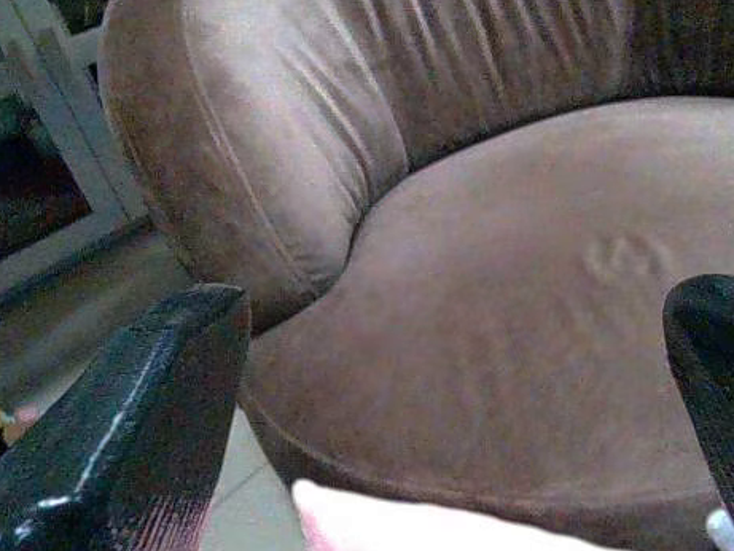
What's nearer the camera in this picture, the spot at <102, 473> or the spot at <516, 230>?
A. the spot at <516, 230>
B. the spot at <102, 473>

B. the spot at <102, 473>

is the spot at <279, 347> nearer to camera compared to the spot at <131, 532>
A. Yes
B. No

B. No

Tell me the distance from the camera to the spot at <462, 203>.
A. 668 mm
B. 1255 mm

A. 668 mm

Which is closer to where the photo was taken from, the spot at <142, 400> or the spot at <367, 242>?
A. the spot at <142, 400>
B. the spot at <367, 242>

A. the spot at <142, 400>

